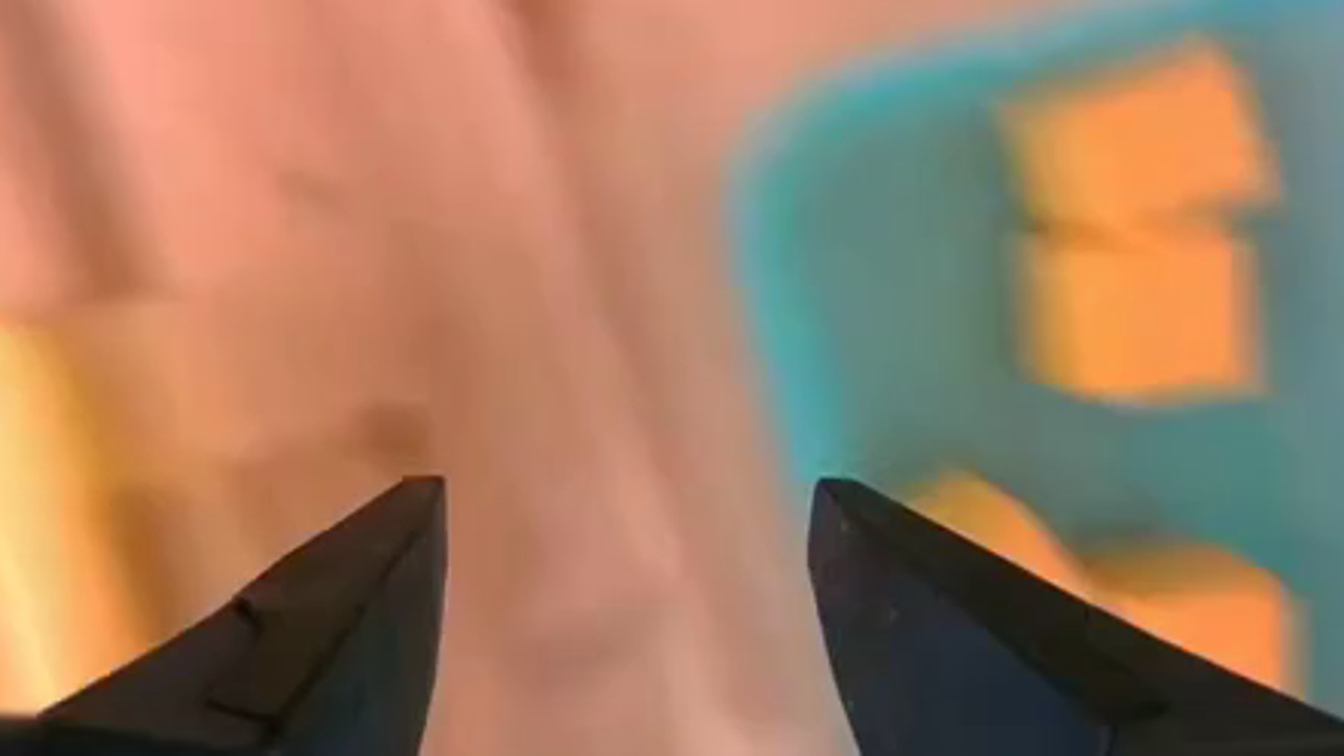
[request] What's the minimum gripper opening that fits around the block seen at 1135,144?
[reply] about 2.8cm
[request] what is distance of the block seen at 1135,144 to the camera
[reply] about 18.2cm
